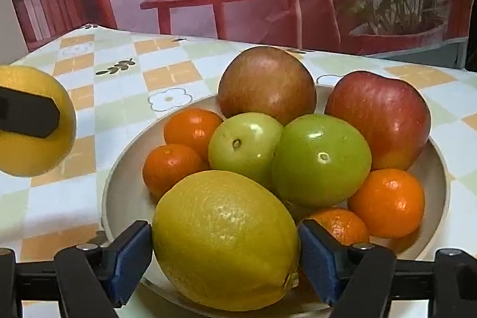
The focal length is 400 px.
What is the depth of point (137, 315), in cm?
17.9
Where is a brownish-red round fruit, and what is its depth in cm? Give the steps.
Pixel: (265, 79)
Edge pixels: (221, 78), (315, 91)
Span in the image = sqrt((315 - 221)^2 + (91 - 78)^2) = 95 px
Physical span: about 6.2 cm
Distance from the camera = focal length * physical span / span in the image = 400 * 6.2 / 95 = 26.1 cm
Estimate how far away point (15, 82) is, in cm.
16.8
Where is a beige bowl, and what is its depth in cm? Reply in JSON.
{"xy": [298, 311], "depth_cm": 14.0}
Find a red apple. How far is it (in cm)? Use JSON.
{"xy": [390, 113], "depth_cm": 19.5}
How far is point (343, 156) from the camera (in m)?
0.172
